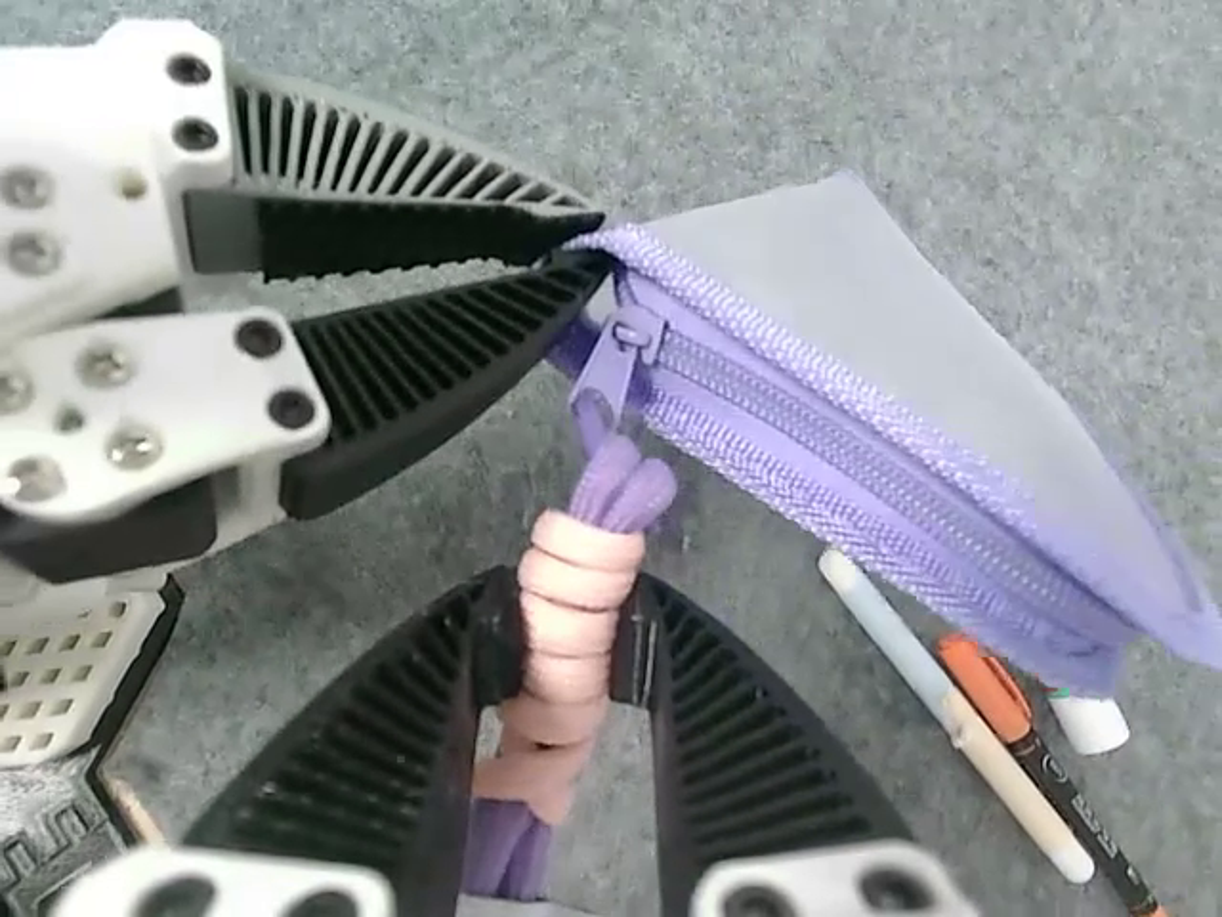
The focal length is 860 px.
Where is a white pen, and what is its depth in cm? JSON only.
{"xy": [969, 734], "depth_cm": 29.1}
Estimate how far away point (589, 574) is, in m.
0.11
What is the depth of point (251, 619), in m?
0.28
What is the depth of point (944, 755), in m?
0.30
